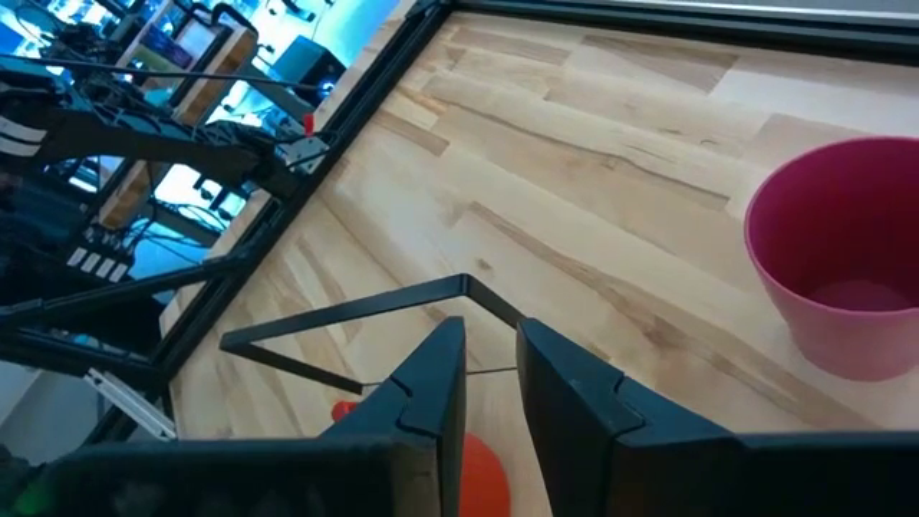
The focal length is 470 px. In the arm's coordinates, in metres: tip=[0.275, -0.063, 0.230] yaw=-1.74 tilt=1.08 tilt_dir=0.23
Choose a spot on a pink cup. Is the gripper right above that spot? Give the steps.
Pink cup: pixel (840, 244)
Spot straight below the gripper: (719, 473)
Offset right in the picture ~ 0.097 m
Offset up in the picture ~ 0.097 m
Picture right, in the arm's axes = (cos(yaw), sin(yaw)) = (cos(-1.74), sin(-1.74)) = (-0.168, -0.986)
Picture up, in the arm's axes = (-sin(yaw), cos(yaw)) = (0.986, -0.168)
Move = offset right * picture right + offset up * picture up = 0.097 * (-0.168, -0.986) + 0.097 * (0.986, -0.168) = (0.079, -0.112) m
New position = tip + move = (0.275, -0.063) + (0.079, -0.112) = (0.354, -0.175) m
Length of the move = sqrt(0.079**2 + (-0.112)**2) = 0.137 m
Lined up (within 0.02 m)? 0.137 >= 0.02, so no
